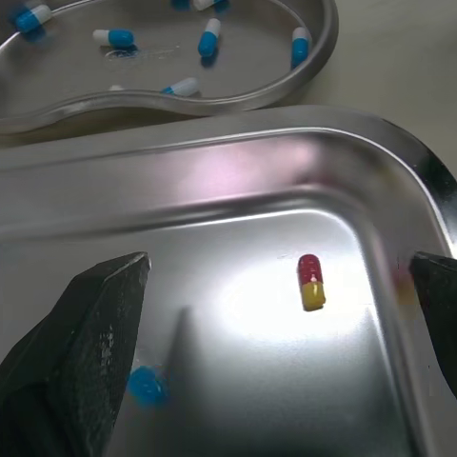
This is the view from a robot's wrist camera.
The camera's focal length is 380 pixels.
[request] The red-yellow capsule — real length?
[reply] I'd put the red-yellow capsule at 2 centimetres.
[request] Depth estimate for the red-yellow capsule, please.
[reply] 13 centimetres.
